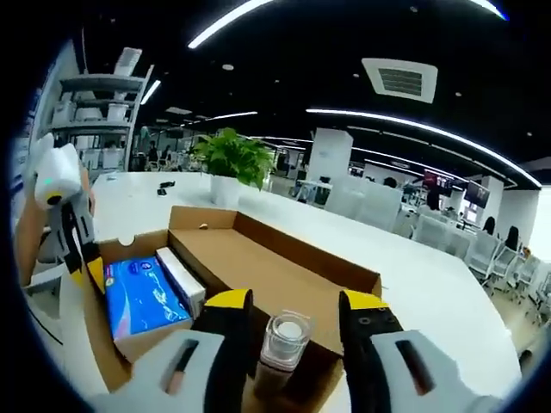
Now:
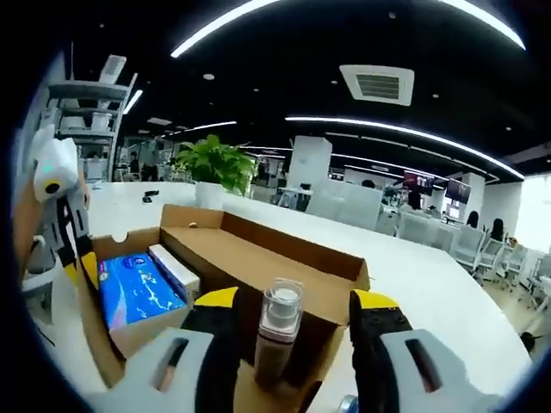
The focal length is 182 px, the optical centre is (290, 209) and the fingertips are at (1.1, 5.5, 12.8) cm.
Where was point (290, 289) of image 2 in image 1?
[295, 323]
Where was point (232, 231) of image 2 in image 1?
[244, 233]
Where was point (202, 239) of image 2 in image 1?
[212, 244]
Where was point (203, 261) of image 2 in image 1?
[209, 272]
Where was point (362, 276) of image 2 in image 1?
[376, 289]
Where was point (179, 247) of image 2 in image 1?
[186, 254]
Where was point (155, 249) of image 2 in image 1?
[162, 253]
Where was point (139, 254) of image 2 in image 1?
[146, 258]
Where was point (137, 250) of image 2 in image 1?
[144, 254]
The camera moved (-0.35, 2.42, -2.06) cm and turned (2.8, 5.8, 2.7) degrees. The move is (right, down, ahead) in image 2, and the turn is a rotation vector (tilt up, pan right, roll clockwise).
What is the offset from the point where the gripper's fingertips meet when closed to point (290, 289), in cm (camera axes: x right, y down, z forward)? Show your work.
Match in image 1: (295, 323)
Lens distortion: too large to triangulate
Estimated depth ~ 10.8 cm
Right of the camera ~ 0.0 cm
Down from the camera ~ 5.1 cm
Offset = (right, down, depth) - fingertips = (0.0, 5.1, 10.8) - (1.1, 5.5, 12.8) = (-1.1, -0.4, -2.0) cm
Would closing now pinch that exact spot? yes
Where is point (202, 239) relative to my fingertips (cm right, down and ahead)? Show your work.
Match in image 1: (212, 244)
Lens distortion: small
With the camera's turn undone = (212, 244) rotated by (-2.8, -5.8, -2.7) degrees = (190, 260)
Parallax in y = 260 - 239 = 21 px
Pixels from centre = 260 - 209 = 51 px
Depth = (focal length * move down - pixels from centre * move ahead) / parallax = (182 * 2.42 - 51 * (-2.06)) / 21 = (440.44 - (-105.06)) / 21 = 545.5 / 21 = 26.0 cm
Right of the camera ~ -13.8 cm
Down from the camera ~ 4.7 cm
Offset = (right, down, depth) - fingertips = (-13.8, 4.7, 26.0) - (1.1, 5.5, 12.8) = (-14.9, -0.8, 13.2) cm
Would closing now pinch that exact spot? no
